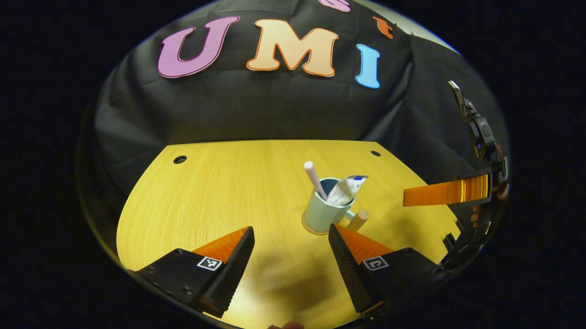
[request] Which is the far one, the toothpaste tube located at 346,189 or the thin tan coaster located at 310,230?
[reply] the thin tan coaster
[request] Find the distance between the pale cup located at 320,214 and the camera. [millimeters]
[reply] 234 millimeters
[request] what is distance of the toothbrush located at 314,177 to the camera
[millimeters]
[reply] 194 millimeters
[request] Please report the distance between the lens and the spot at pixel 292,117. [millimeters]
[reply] 574 millimeters
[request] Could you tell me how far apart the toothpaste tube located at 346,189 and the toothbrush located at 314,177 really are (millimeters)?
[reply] 51 millimeters
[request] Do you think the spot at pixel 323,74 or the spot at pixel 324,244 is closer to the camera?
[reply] the spot at pixel 324,244
